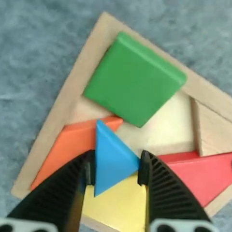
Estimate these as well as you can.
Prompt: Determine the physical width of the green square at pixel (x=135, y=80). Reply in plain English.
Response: The physical width of the green square at pixel (x=135, y=80) comes out to 3 cm.

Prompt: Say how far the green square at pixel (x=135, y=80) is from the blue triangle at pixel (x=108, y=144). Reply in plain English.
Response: The Euclidean distance from the green square at pixel (x=135, y=80) to the blue triangle at pixel (x=108, y=144) measures 4 cm.

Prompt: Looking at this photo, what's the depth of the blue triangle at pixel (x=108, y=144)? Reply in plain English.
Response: Looking through the camera, the blue triangle at pixel (x=108, y=144) is about 11 cm away.

